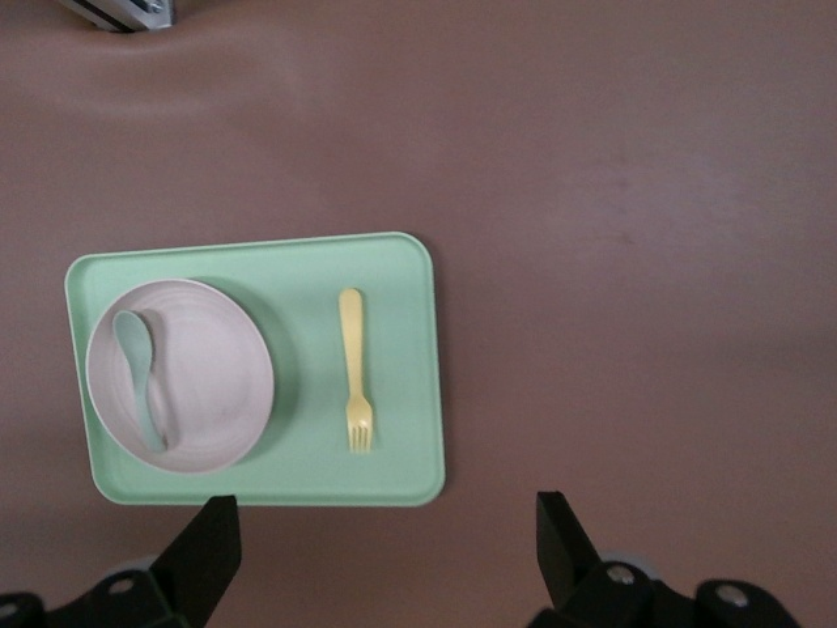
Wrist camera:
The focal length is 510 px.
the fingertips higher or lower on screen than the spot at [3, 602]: higher
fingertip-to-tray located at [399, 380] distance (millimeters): 322
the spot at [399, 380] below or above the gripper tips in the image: above
